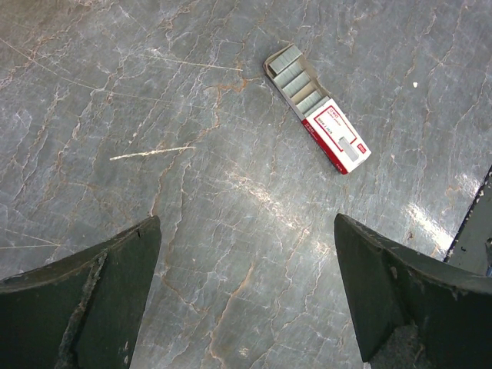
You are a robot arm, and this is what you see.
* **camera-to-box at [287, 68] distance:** 11.6 inches
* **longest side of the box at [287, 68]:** 5.3 inches
